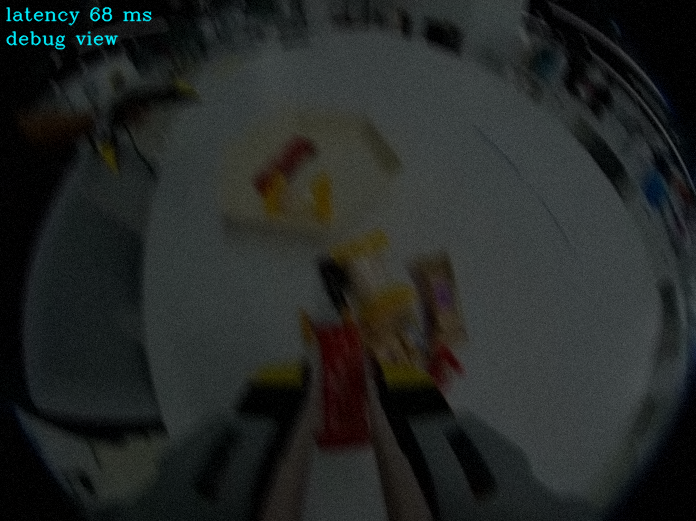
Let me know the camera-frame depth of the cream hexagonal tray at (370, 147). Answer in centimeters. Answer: 27.1
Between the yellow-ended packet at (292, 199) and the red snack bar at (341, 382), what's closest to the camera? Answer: red snack bar
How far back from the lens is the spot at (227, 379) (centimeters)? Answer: 16.8
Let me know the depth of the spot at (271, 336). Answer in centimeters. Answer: 18.7
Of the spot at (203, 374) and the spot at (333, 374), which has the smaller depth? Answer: spot at (333, 374)
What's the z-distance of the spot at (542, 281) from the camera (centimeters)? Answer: 20.3
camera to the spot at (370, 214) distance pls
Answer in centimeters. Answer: 23.9
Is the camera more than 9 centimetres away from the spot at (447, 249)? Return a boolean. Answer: True
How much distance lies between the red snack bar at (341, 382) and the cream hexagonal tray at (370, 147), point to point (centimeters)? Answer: 26.8
